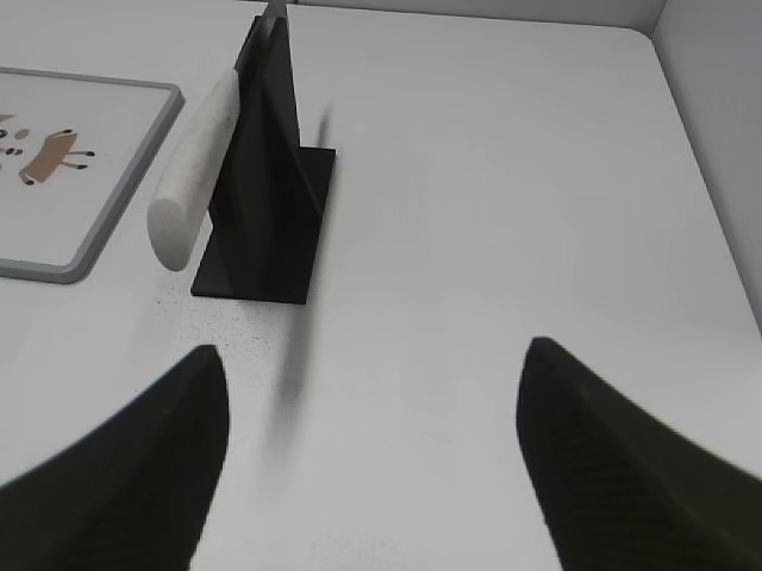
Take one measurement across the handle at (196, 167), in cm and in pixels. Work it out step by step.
True span ≈ 2.5 cm
Opposite edges: (168, 158), (219, 175)
Span in pixels = √((219 − 168)² + (175 − 158)²) = 54 px
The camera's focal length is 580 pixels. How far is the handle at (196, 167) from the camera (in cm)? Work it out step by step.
Depth = focal length × true span / span in pixels = 580 × 2.5 / 54 = 26.9 cm
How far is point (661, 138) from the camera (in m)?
0.520
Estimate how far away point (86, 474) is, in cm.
7.5
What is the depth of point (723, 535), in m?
0.059
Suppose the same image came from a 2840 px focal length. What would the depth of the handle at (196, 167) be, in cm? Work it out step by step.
Depth = focal length × true span / span in pixels = 2840 × 2.5 / 54 = 131.5 cm
